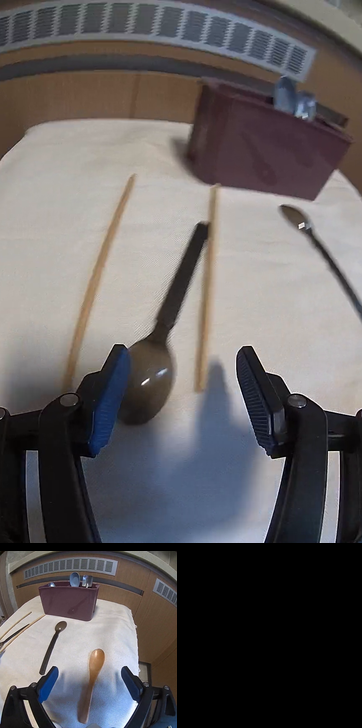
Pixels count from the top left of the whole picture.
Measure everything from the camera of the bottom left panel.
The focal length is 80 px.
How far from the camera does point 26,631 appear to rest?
20.3cm

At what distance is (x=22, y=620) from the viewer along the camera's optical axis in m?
0.240

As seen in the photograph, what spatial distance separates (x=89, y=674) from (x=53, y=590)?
227mm

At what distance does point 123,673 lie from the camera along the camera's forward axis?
10.6 centimetres

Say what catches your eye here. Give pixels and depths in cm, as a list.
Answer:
- cloth-covered counter (111,635): 20.7 cm
- wooden spoon (95,673): 14.0 cm

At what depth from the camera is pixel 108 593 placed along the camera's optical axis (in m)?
0.346

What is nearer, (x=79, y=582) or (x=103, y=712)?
(x=103, y=712)

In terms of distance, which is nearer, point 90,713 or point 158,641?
point 90,713

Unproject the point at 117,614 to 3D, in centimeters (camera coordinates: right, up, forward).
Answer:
(10.4, 9.2, 28.2)

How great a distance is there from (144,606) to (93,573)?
28.9 cm

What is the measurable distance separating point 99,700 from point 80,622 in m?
0.202

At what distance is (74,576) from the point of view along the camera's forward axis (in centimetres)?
20.9

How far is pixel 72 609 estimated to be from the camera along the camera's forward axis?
0.228m

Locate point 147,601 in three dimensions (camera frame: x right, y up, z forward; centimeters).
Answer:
(28.4, 19.0, 30.4)

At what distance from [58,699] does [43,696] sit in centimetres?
6.5

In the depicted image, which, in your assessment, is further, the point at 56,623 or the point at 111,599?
the point at 111,599

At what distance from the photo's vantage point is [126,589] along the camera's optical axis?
0.313 meters

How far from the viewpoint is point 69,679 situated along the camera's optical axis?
135mm
